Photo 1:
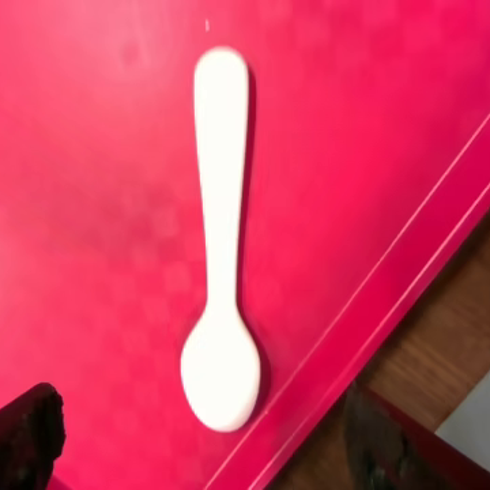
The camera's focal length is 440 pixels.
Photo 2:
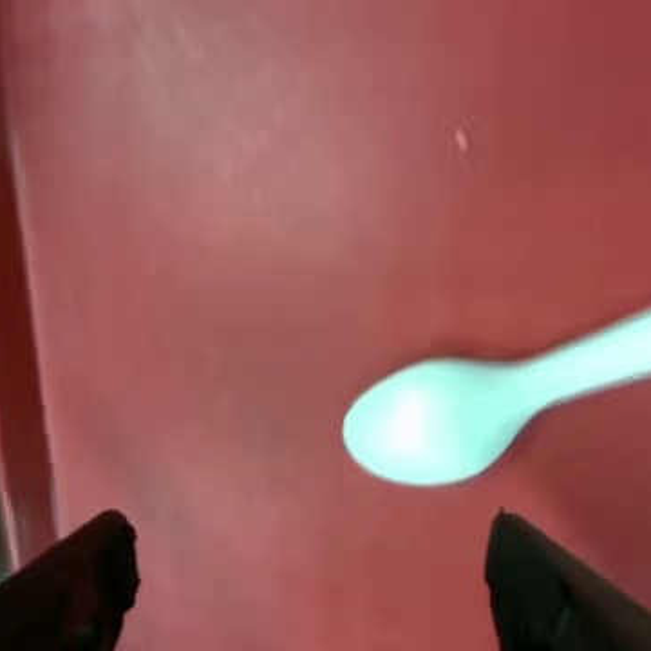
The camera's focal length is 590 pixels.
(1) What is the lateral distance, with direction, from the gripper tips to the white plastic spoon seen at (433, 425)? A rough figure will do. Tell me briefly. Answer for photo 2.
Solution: About 0.03m to the right.
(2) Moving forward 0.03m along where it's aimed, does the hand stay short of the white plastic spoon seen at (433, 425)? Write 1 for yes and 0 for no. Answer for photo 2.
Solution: 1
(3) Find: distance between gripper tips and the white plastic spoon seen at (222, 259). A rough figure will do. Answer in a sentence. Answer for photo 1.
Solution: The fingertips are 0.09m from the white plastic spoon seen at (222, 259).
